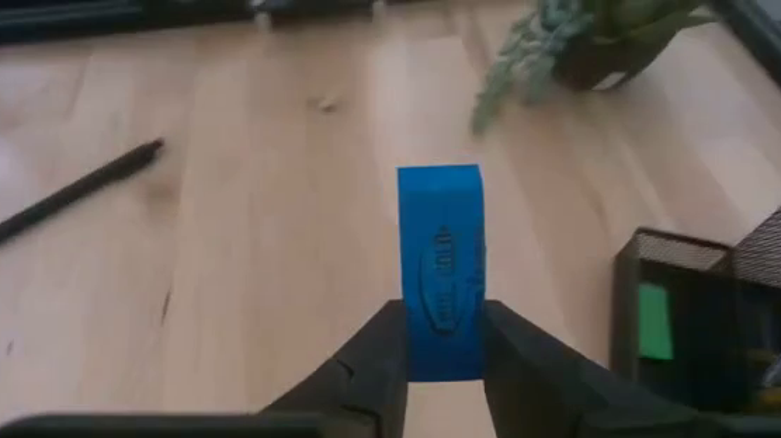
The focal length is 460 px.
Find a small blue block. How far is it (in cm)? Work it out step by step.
Location: (441, 191)
Endpoints: (439, 167), (448, 379)
Span in the image = sqrt((448 - 439)^2 + (379 - 167)^2) = 212 px
True span ≈ 4.7 cm
Depth = focal length * true span / span in the image = 460 * 4.7 / 212 = 10.2 cm
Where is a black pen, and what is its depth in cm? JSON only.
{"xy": [127, 166], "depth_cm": 33.0}
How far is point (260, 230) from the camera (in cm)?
30.5
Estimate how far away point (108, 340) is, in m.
0.268
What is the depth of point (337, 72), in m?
0.385
